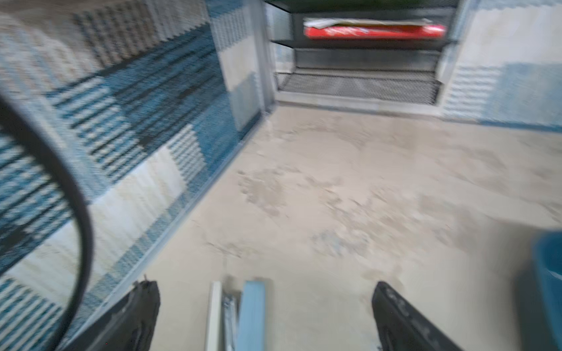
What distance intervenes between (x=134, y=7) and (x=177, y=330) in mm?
417

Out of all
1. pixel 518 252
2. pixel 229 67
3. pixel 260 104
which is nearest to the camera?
pixel 518 252

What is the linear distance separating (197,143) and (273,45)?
12.79 inches

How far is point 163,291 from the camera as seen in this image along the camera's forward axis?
313mm

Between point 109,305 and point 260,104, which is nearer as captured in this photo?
point 109,305

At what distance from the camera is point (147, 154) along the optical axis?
14.45 inches

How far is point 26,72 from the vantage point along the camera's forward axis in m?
0.218

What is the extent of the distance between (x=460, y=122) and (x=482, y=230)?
0.261 m

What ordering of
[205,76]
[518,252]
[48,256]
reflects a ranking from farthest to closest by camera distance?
[205,76], [518,252], [48,256]

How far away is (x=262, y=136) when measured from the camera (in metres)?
0.554

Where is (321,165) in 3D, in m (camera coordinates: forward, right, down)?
(0.454, 0.078, -0.021)

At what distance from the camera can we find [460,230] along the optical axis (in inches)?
13.15

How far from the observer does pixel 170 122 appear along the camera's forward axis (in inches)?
15.50

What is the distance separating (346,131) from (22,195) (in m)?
0.547

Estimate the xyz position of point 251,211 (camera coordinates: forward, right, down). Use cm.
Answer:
(39.5, -5.3, 5.8)

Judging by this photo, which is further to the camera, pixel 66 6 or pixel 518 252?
pixel 518 252

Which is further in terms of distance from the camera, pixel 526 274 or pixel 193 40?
pixel 193 40

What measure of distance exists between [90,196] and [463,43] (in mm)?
689

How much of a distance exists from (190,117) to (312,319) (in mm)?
379

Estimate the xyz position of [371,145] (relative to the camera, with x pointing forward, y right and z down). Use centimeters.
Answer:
(47.9, 18.7, -6.1)

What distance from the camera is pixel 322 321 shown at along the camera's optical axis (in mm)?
274

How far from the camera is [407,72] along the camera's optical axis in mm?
484

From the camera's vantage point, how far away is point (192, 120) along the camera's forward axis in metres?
0.434
